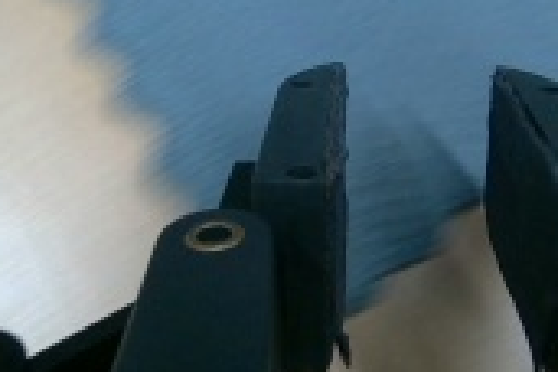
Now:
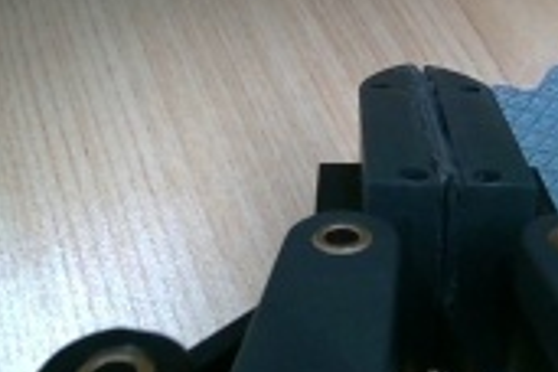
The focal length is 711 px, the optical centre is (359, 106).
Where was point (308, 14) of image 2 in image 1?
out of view
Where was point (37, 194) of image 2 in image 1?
out of view
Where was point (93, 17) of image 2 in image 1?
out of view
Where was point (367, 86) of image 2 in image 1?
on the gripper
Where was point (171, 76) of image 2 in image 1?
out of view
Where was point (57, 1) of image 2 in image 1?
out of view
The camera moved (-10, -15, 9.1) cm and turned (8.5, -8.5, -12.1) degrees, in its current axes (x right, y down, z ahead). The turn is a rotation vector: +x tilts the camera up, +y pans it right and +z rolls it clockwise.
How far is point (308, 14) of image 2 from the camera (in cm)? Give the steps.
Match in image 1: out of view, so can't triangulate
Depth by eye ≈ 14.6 cm
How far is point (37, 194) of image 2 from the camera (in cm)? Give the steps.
Match in image 1: out of view, so can't triangulate
Depth by eye ≈ 12.3 cm
